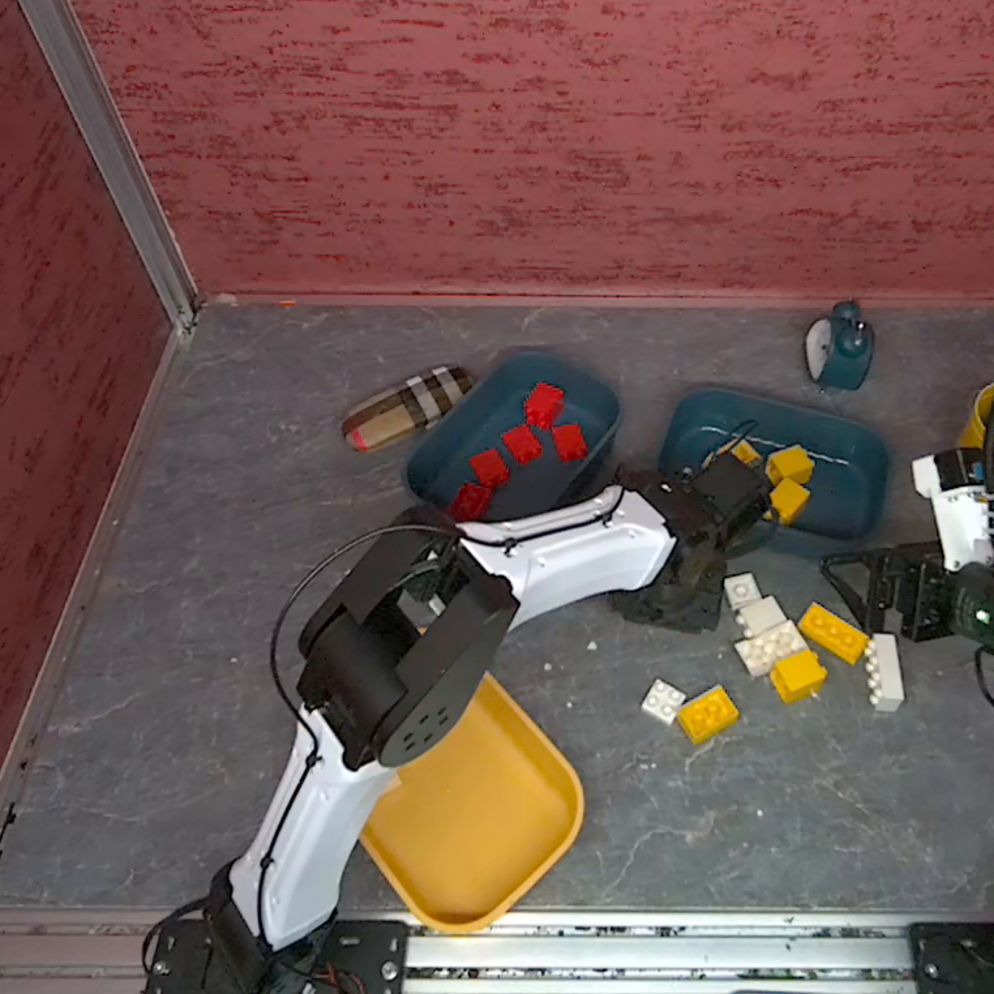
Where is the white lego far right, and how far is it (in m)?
(882, 663), 0.905 m
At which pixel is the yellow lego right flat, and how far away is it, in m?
(852, 643), 0.941 m
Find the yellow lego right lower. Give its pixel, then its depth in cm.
(801, 676), 90.1 cm
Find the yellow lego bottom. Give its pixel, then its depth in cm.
(705, 716), 88.8 cm
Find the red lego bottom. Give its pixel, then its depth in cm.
(544, 405), 111.0 cm
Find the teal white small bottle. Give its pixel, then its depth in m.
(839, 345), 1.102 m
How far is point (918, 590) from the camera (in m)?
0.711
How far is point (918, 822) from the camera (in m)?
0.838
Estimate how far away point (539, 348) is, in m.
1.213
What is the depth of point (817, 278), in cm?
126.4
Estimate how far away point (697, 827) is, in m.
0.830
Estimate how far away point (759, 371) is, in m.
1.183
